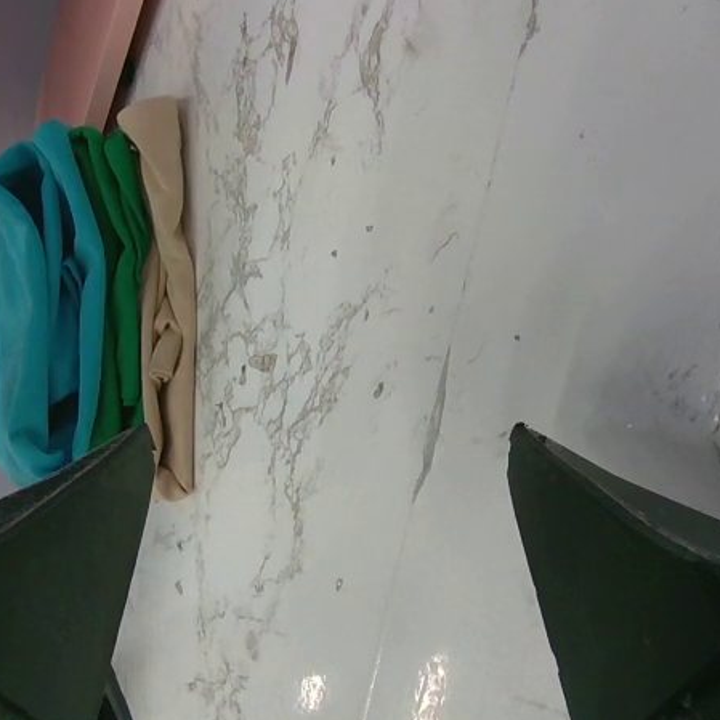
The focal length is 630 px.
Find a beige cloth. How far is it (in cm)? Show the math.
Pixel: (146, 122)
Edge pixels: (147, 100), (182, 496)
Apparent span = sqrt((182 - 147)^2 + (496 - 100)^2) = 398 px
Real span ≈ 22.7 cm
Depth = focal length * real span / apparent span = 630 * 22.7 / 398 = 35.9 cm
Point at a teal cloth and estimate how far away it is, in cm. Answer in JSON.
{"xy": [26, 273], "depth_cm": 34.2}
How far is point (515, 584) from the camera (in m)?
0.173
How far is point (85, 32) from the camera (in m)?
0.473
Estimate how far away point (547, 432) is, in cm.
16.5
